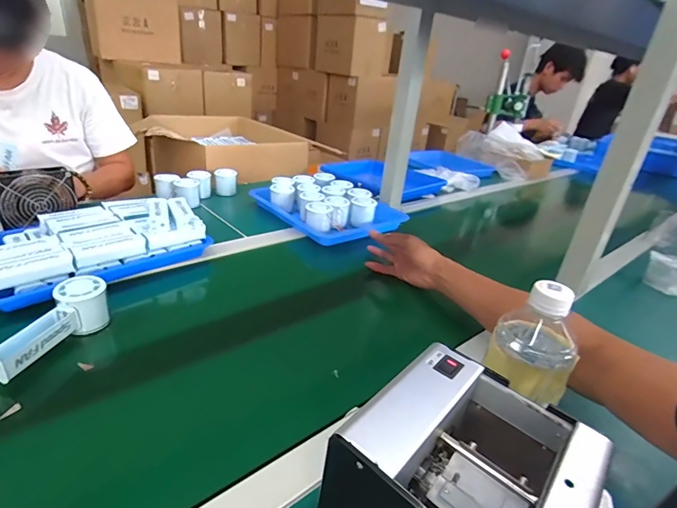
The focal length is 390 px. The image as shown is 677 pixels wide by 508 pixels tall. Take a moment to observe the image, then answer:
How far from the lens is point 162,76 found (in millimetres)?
2128

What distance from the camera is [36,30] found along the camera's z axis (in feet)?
2.35

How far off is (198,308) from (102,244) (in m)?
0.22

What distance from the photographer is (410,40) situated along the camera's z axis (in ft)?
2.75

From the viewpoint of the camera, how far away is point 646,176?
1.94 metres

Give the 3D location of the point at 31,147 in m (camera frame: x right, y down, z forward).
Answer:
(-0.715, -0.248, 0.873)

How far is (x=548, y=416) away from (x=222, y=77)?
8.451 ft

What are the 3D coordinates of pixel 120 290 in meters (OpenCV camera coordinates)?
(-0.363, 0.060, 0.629)

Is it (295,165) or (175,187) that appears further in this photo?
(295,165)

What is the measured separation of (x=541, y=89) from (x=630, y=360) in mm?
2428

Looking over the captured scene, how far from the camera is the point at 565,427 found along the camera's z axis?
256 mm

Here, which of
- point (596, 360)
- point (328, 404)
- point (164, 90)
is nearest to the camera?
point (596, 360)

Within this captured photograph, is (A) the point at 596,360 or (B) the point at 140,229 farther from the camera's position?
(B) the point at 140,229

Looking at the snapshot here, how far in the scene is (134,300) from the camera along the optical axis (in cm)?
64.5

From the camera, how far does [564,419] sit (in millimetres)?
258

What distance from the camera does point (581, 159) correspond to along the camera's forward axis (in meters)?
1.84

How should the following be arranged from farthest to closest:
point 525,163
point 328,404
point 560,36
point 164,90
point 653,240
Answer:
point 164,90
point 525,163
point 560,36
point 653,240
point 328,404

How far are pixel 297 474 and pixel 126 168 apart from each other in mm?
932

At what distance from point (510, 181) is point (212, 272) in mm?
1165

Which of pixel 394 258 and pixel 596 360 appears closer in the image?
pixel 596 360

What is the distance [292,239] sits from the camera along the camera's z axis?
0.79 meters

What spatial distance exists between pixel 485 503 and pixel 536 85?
2.62m

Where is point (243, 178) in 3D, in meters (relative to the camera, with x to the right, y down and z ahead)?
(-0.272, -0.214, 1.097)
